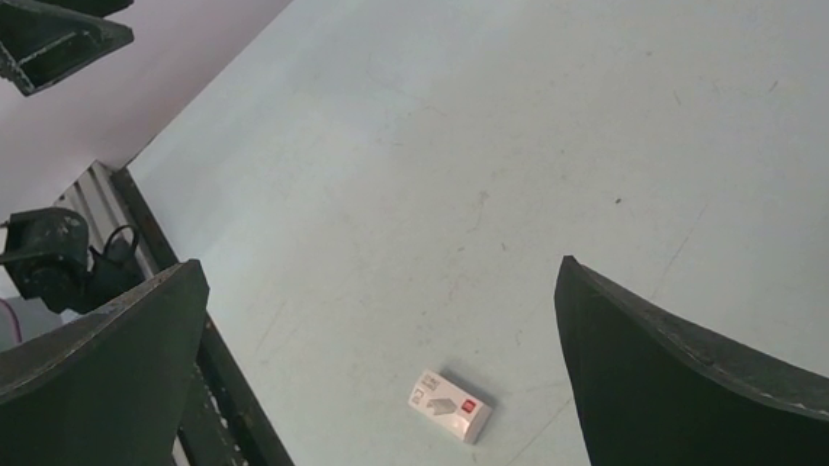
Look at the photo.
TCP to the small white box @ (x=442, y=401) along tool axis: 3.5 in.
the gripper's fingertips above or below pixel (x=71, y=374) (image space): Above.
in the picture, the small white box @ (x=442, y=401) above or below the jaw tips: Below.
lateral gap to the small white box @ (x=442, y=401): Right: 1.7 in.
